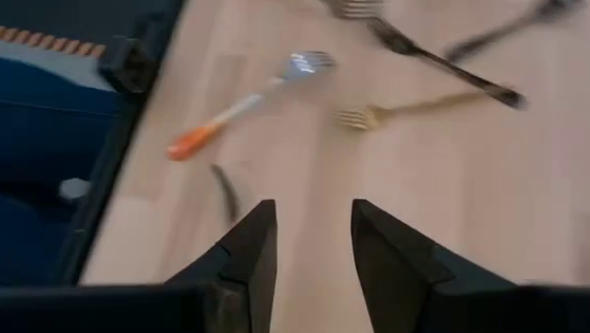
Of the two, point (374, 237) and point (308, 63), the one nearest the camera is point (374, 237).
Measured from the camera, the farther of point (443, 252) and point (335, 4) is point (335, 4).
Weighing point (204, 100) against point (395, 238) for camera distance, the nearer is point (395, 238).
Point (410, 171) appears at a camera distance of 331 millimetres.
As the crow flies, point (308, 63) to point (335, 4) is 107 millimetres.
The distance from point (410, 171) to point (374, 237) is 262 millimetres.
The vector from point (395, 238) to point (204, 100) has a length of 326 millimetres.
